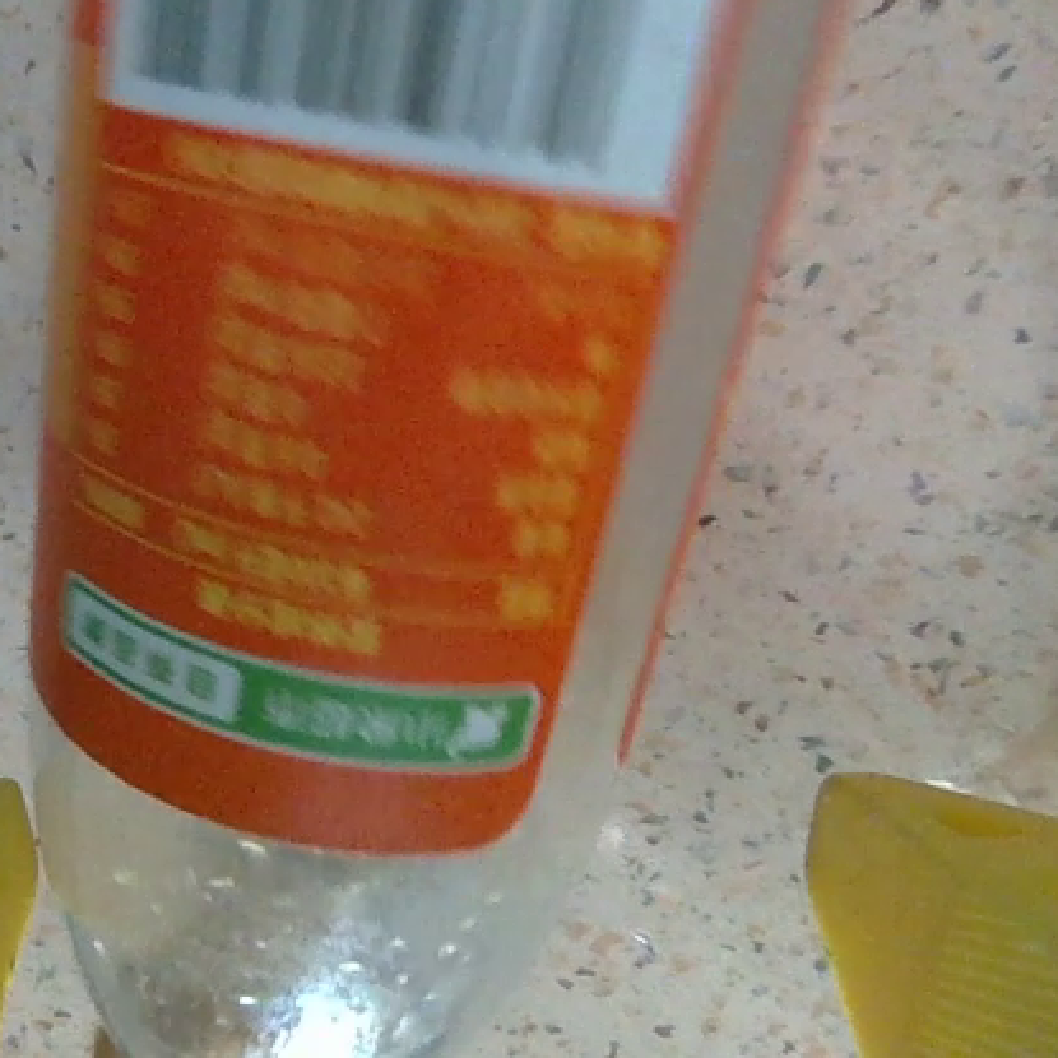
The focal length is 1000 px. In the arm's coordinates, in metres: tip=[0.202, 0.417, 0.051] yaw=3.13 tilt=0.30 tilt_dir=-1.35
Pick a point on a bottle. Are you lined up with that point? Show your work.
Bottle: at (404, 388)
Where the gripper would land: (437, 673)
Offset right in the image: about 0.001 m
Offset up in the image: about 0.043 m
Image right, in the arm's axes = (cos(yaw), sin(yaw)) = (cos(3.13), sin(3.13)) = (-1.000, 0.012)
Image up, in the arm's axes = (-sin(yaw), cos(yaw)) = (-0.012, -1.000)
Move = offset right * image right + offset up * image up = 0.001 * (-1.000, 0.012) + 0.043 * (-0.012, -1.000) = (-0.002, -0.043) m
Goal = tip + move = (0.202, 0.417) + (-0.002, -0.043) = (0.200, 0.374) m
Distance to move = sqrt((-0.002)^2 + (-0.043)^2) = 0.043 m
Lined up (within 0.02 m)? 0.043 >= 0.02, so no
